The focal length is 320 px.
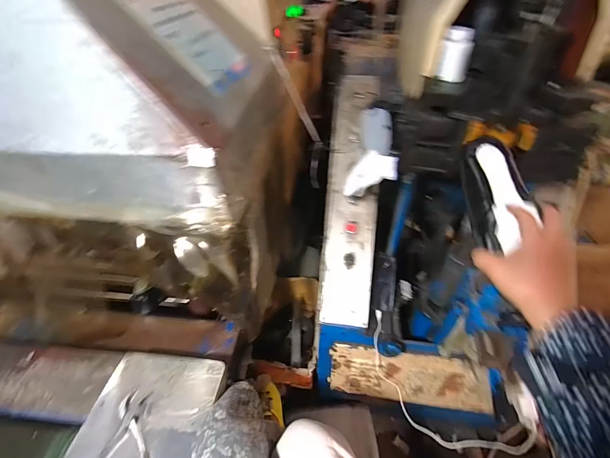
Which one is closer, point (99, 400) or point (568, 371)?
point (568, 371)

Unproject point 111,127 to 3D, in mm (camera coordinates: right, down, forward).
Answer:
(-286, -150, 477)

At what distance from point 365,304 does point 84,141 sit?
729 mm

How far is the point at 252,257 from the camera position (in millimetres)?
737

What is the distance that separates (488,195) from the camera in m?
0.50

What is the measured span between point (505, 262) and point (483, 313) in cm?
19.6

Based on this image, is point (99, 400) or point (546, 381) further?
point (99, 400)

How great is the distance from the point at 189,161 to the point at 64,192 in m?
0.25

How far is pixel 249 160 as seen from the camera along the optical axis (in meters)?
0.65

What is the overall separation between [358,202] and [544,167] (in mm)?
436

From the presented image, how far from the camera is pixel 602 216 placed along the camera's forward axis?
1259mm

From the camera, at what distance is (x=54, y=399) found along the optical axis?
62.3cm

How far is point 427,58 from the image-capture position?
0.65 m

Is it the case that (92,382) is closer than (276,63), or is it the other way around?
(92,382)

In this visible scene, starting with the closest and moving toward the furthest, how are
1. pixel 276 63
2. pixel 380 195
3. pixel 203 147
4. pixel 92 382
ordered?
pixel 203 147 → pixel 92 382 → pixel 276 63 → pixel 380 195

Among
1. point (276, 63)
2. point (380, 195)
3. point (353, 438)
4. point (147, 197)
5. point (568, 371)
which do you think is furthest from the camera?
point (353, 438)

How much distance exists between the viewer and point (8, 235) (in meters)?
0.77

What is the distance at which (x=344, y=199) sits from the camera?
3.063ft

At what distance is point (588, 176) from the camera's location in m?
0.68

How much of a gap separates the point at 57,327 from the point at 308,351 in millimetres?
784

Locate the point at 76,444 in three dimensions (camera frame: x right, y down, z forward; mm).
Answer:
(-393, 370, 556)

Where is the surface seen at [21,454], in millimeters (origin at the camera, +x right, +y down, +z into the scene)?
(-505, 401, 575)

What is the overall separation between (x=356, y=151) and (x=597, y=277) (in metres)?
0.89
